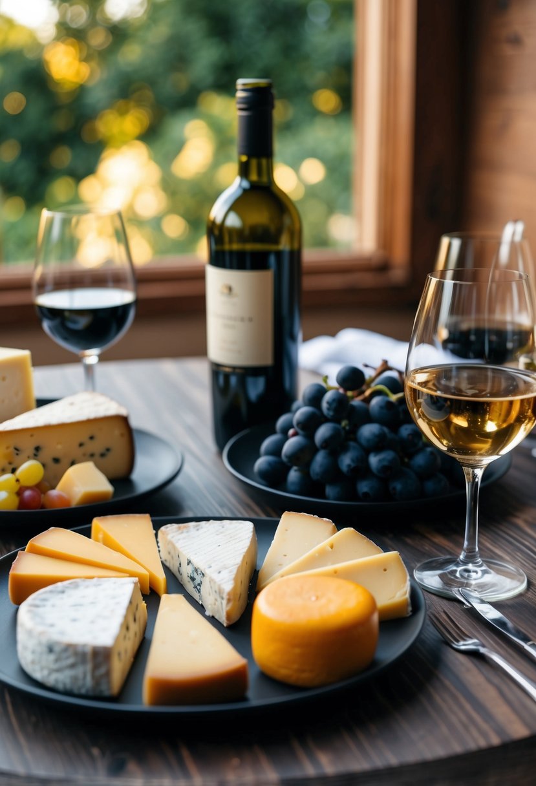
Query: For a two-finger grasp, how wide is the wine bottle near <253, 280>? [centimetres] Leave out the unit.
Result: 8.0
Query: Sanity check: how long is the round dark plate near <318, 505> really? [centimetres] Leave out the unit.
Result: 21.6
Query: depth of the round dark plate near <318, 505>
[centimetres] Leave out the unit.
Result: 92.0
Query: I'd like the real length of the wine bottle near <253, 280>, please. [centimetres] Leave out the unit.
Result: 29.4
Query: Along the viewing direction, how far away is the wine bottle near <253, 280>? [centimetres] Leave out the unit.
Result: 102.4
